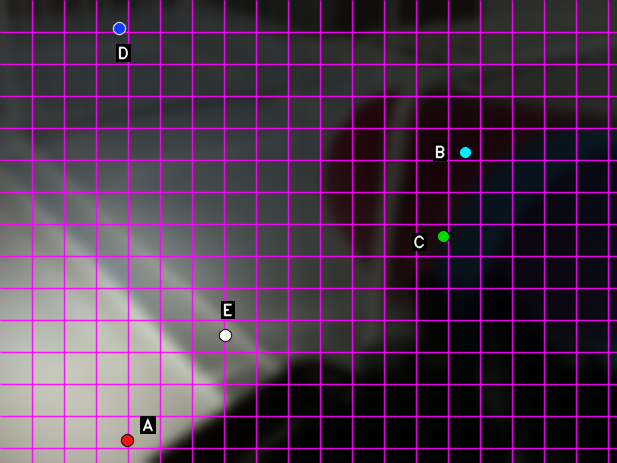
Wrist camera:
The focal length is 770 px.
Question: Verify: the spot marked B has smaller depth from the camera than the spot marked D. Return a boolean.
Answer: True

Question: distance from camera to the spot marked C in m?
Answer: Roughly 0.177 m.

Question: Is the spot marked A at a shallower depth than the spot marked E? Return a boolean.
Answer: True

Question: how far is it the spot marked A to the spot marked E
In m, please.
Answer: Roughly 0.060 m.

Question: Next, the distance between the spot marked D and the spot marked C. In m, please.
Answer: Roughly 0.718 m.

